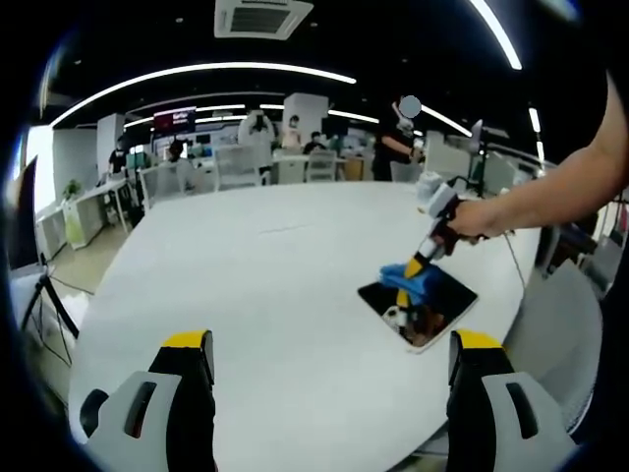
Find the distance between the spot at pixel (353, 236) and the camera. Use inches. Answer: 23.2
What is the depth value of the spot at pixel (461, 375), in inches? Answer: 2.4
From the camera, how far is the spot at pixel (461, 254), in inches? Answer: 20.8
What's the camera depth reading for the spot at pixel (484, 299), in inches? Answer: 13.5
